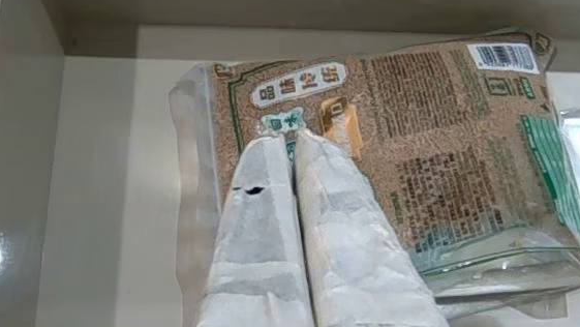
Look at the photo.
- sensor-to-point at (449,257) distance (centimeters): 46
- the point at (124,87) depth value (centimeters): 57
- measured distance the point at (124,87) to the point at (441,68) (centimeters): 26
- viewer distance to the point at (441,68) (centimeters): 53
- range to the point at (161,121) (centimeters): 56
- estimated depth of the point at (119,144) (centimeters): 55
- the point at (535,245) observed depth (centimeters): 45
- the point at (107,288) camera distance (centimeters): 51
